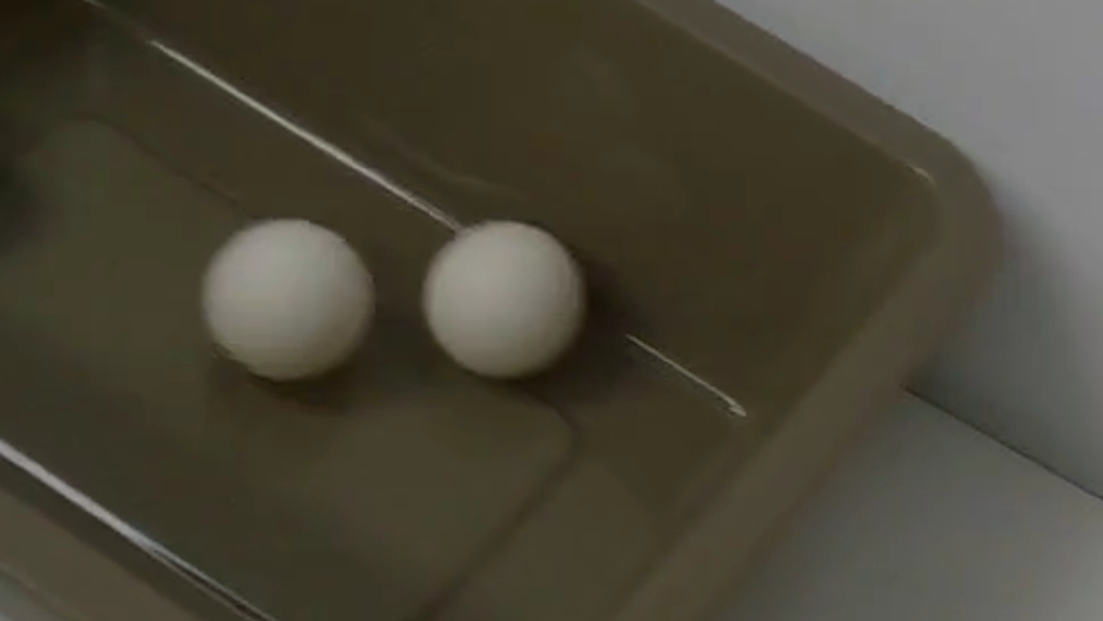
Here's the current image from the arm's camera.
1. Does the whole ball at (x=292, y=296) span less than 2 centimetres in width?
No.
2. Identify the direction, left or right, in which the whole ball must move to be horizontally centred in the picture.
Right.
